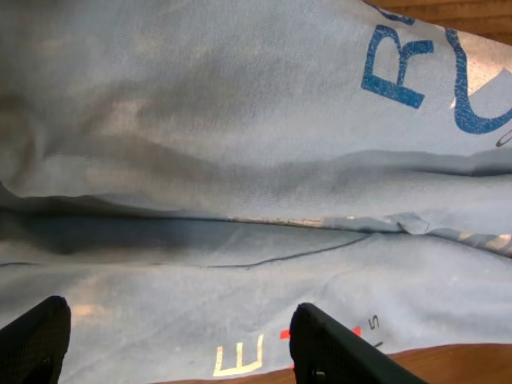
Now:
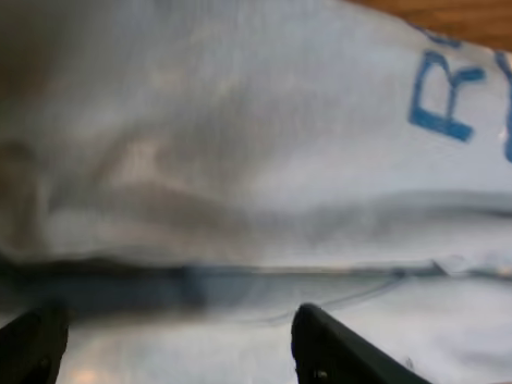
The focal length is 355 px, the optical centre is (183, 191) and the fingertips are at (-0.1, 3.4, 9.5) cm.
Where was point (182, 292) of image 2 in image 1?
[166, 235]
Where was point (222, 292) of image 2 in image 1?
[202, 237]
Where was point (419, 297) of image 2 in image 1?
[385, 254]
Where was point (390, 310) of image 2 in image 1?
[358, 264]
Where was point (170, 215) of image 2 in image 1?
[151, 166]
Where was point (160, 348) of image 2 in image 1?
[148, 286]
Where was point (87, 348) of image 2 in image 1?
[83, 284]
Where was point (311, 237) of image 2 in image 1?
[280, 192]
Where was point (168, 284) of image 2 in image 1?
[153, 227]
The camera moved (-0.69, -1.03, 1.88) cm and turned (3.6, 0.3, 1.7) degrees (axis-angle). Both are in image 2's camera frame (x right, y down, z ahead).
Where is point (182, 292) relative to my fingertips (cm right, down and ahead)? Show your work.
Match in image 1: (166, 235)
Lens distortion: small
Corrected for the turn = (166, 235) rotated by (-3.6, -0.3, -1.7) degrees = (166, 258)
Parallax in y = 258 − 292 = -34 px
Pixels from centre = 258 − 191 = 67 px
Depth = (focal length × move down − pixels from centre × move ahead) ÷ parallax = (355 × (-1.03) − 67 × 1.88) ÷ (-34) = (-365.65 − 125.96) ÷ (-34) = -491.61 ÷ (-34) = 14.5 cm
Right of the camera = (x − centre x) × depth ÷ focal length = (182 − 183) × 14.5 ÷ 355 = 0.0 cm
Down from the camera = (y − centre y) × depth ÷ focal length = (292 − 191) × 14.5 ÷ 355 = 4.1 cm
From the fingertips = (right, down, depth) − fingertips = (0.0, 4.1, 14.5) − (-0.1, 3.4, 9.5) = (0.1, 0.7, 5.0) cm
If I closed now, would that point be between the fingertips? no
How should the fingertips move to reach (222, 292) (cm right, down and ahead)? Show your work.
Match in image 1: (202, 237)
Lens distortion: small
Corrected for the turn = (202, 237) rotated by (-3.6, -0.3, -1.7) degrees = (202, 259)
Parallax in y = 259 − 292 = -33 px
Pixels from centre = 259 − 191 = 68 px
Depth = (focal length × move down − pixels from centre × move ahead) ÷ parallax = (355 × (-1.03) − 68 × 1.88) ÷ (-33) = (-365.65 − 127.84) ÷ (-33) = -493.49 ÷ (-33) = 15.0 cm
Right of the camera = (x − centre x) × depth ÷ focal length = (222 − 183) × 15.0 ÷ 355 = 1.6 cm
Down from the camera = (y − centre y) × depth ÷ focal length = (292 − 191) × 15.0 ÷ 355 = 4.3 cm
From the fingertips = (right, down, depth) − fingertips = (1.6, 4.3, 15.0) − (-0.1, 3.4, 9.5) = (1.7, 0.9, 5.5) cm
If I closed now, would that point be between the fingertips? no
